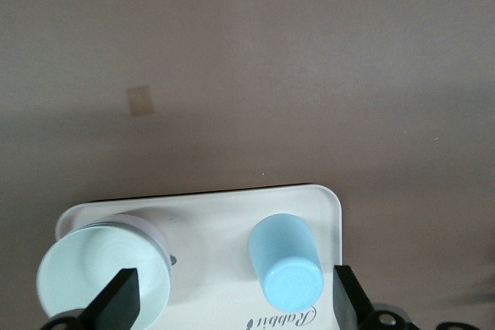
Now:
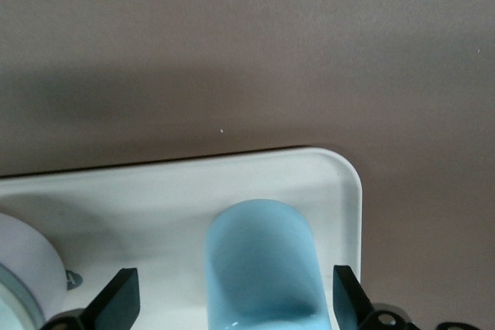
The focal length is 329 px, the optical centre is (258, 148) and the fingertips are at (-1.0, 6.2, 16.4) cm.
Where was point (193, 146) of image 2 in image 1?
[246, 182]
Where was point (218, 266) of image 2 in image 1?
[263, 246]
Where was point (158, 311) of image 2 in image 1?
[220, 283]
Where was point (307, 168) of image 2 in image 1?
[309, 196]
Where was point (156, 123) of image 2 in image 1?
[228, 169]
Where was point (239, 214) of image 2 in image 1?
[271, 221]
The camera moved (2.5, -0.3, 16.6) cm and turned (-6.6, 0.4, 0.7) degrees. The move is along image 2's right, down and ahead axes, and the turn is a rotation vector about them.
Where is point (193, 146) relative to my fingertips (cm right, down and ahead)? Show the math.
Same point in image 1: (246, 182)
Lens distortion: small
Corrected for the turn = (246, 182) rotated by (6.6, -0.4, -0.7) degrees = (244, 144)
Parallax in x = 244 − 193 = 51 px
Pixels from centre = 244 − 258 = -14 px
Depth = (focal length × move right − pixels from centre × move ahead) ÷ parallax = (329 × 2.5 − (-14) × 16.6) ÷ 51 = (822.5 − (-232.4)) ÷ 51 = 1054.9 ÷ 51 = 20.7 cm
Right of the camera = (x − centre x) × depth ÷ focal length = (193 − 258) × 20.7 ÷ 329 = -4.1 cm
Down from the camera = (y − centre y) × depth ÷ focal length = (146 − 148) × 20.7 ÷ 329 = -0.1 cm
Offset = (right, down, depth) − fingertips = (-4.1, -0.1, 20.7) − (-1.0, 6.2, 16.4) = (-3.1, -6.3, 4.3) cm
Between the fingers? no
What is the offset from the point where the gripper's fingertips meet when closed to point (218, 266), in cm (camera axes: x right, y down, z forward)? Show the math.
Same point in image 1: (263, 246)
Lens distortion: small
Corrected for the turn = (263, 246) rotated by (6.6, -0.4, -0.7) degrees = (262, 206)
Parallax in y = 206 − 266 = -60 px
Pixels from centre = 206 − 148 = 58 px
Depth = (focal length × move down − pixels from centre × move ahead) ÷ parallax = (329 × (-0.3) − 58 × 16.6) ÷ (-60) = (-98.7 − 962.8) ÷ (-60) = -1061.5 ÷ (-60) = 17.7 cm
Right of the camera = (x − centre x) × depth ÷ focal length = (218 − 258) × 17.7 ÷ 329 = -2.2 cm
Down from the camera = (y − centre y) × depth ÷ focal length = (266 − 148) × 17.7 ÷ 329 = 6.3 cm
Offset = (right, down, depth) − fingertips = (-2.2, 6.3, 17.7) − (-1.0, 6.2, 16.4) = (-1.2, 0.1, 1.3) cm
Between the fingers? maybe
